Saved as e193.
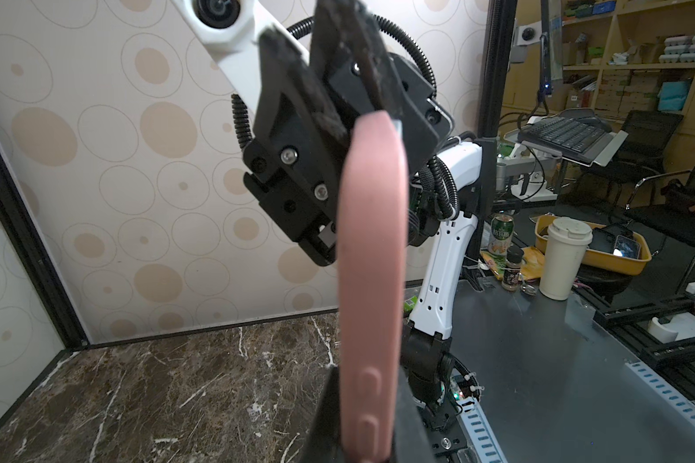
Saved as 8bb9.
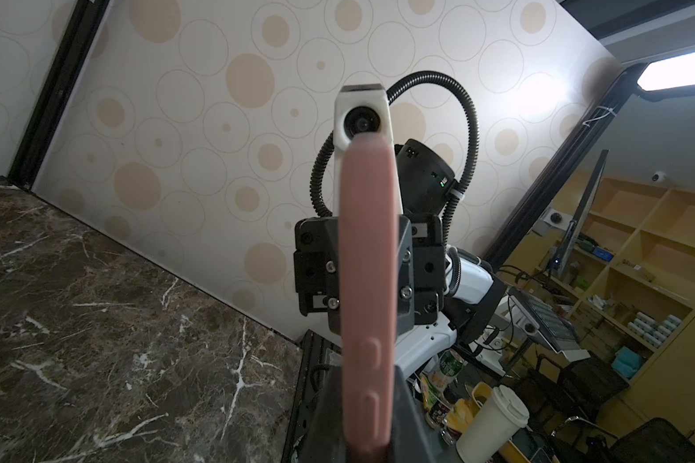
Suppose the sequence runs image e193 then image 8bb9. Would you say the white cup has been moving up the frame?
No.

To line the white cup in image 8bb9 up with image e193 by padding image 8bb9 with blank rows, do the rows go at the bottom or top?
Bottom.

